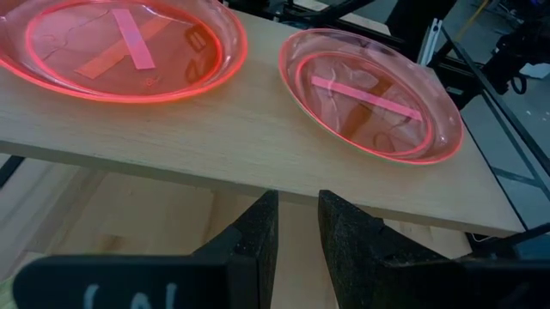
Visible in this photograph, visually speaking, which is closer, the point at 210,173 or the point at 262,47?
the point at 210,173

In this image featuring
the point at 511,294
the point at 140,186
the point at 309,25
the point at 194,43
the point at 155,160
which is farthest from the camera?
the point at 309,25

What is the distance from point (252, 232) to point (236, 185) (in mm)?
84

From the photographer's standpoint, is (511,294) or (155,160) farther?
(155,160)

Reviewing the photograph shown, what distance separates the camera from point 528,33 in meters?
0.59

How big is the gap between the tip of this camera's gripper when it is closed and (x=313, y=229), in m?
0.21

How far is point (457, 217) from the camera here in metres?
0.18

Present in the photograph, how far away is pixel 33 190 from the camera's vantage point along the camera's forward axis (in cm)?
25.2

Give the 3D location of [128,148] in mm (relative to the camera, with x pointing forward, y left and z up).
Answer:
(146, 78, 5)

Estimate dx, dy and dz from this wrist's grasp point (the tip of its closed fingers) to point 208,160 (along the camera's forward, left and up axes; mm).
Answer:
(45, 48, 17)

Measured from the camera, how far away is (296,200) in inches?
6.35

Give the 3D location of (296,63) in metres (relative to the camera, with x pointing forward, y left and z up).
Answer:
(0.230, -0.016, 0.078)

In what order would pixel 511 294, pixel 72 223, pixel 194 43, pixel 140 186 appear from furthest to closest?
pixel 140 186, pixel 72 223, pixel 194 43, pixel 511 294

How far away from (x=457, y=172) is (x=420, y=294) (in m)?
0.20

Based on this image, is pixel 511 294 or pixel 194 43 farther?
pixel 194 43

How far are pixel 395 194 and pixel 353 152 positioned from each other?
0.04m

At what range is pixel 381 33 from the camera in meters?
0.65

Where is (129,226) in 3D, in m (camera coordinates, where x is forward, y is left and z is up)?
(0.257, 0.137, -0.063)

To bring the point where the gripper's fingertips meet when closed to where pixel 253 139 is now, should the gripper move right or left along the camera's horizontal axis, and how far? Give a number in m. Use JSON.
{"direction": "left", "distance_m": 0.025}

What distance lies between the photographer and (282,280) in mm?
266

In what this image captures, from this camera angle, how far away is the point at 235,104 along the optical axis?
0.609ft

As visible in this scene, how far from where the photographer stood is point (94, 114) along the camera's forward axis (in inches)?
5.97

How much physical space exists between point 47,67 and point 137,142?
0.07 meters

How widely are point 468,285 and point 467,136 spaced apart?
0.25 m

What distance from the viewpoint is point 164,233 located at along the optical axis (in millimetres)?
262

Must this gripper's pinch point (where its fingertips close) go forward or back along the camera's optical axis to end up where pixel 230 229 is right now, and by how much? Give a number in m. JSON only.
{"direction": "back", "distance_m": 0.037}

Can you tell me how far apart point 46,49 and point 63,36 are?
0.02 metres
